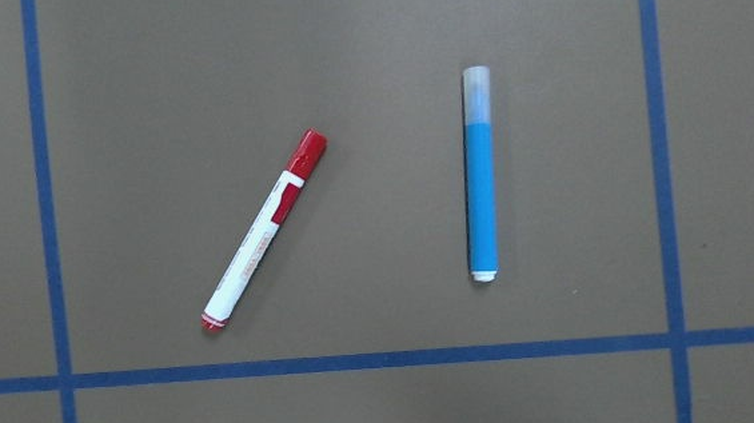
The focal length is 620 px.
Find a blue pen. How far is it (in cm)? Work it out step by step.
Pixel: (475, 78)
Edges: (476, 67), (483, 280)
Apparent size = sqrt((483 - 476)**2 + (280 - 67)**2) = 213 px
True size ~ 13.1 cm
Depth = focal length * true size / apparent size = 620 * 13.1 / 213 = 38.1 cm
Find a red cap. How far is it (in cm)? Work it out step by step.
Pixel: (308, 151)
Edges: (296, 173), (318, 134)
Apparent size = sqrt((318 - 296)**2 + (173 - 134)**2) = 45 px
True size ~ 2.9 cm
Depth = focal length * true size / apparent size = 620 * 2.9 / 45 = 40.0 cm
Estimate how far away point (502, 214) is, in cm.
38.7
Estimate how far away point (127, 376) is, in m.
0.407
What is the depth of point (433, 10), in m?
0.392
